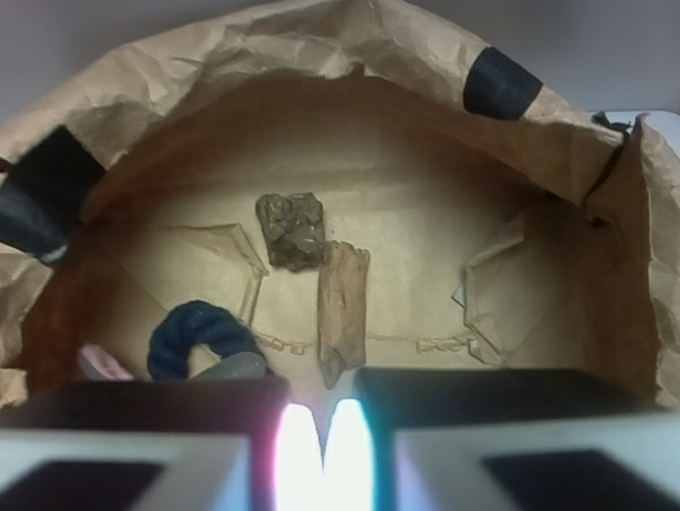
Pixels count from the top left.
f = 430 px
Answer this for the image: the rock at column 293, row 227 closer to the camera than point column 187, row 63? Answer in JSON.
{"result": false}
Where in the image do you see a brown paper bag, and how far from the camera (in mm)? Answer in JSON.
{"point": [232, 58], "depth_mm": 127}
Point to the light-tan wood splinter, then give the depth in mm. Answer in JSON.
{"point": [341, 304], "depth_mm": 203}
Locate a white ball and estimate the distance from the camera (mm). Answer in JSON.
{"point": null, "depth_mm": null}
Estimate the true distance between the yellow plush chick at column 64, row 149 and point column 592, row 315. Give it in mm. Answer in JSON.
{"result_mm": null}
